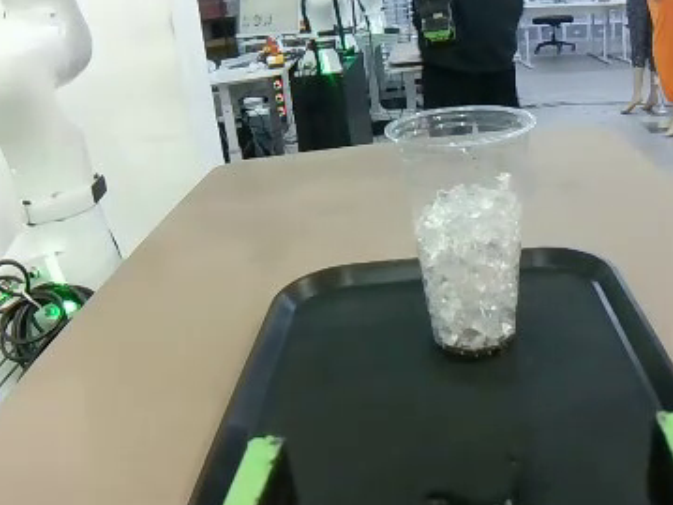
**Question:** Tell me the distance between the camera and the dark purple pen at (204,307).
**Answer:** I can't see the dark purple pen here.

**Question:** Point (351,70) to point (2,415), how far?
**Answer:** 2.98 m

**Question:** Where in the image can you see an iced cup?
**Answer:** (465,235)

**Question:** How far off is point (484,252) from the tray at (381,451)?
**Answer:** 0.13 m

